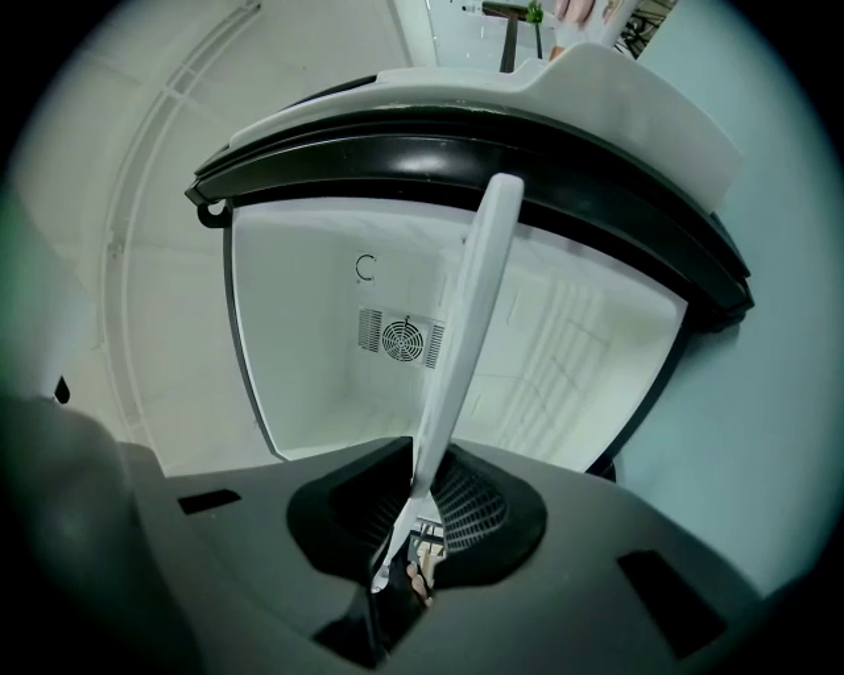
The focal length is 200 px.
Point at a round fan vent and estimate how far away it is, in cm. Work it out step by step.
Pixel: (404, 340)
Edges: (389, 324), (416, 357)
Span in the image = √((416 − 389)² + (357 − 324)²) = 43 px
Physical span ≈ 7.9 cm
Depth = focal length × physical span / span in the image = 200 × 7.9 / 43 = 36.7 cm
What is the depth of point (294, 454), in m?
0.281
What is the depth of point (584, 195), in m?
0.062
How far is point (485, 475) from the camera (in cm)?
6.5
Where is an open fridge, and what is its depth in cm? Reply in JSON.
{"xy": [298, 356], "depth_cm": 28.5}
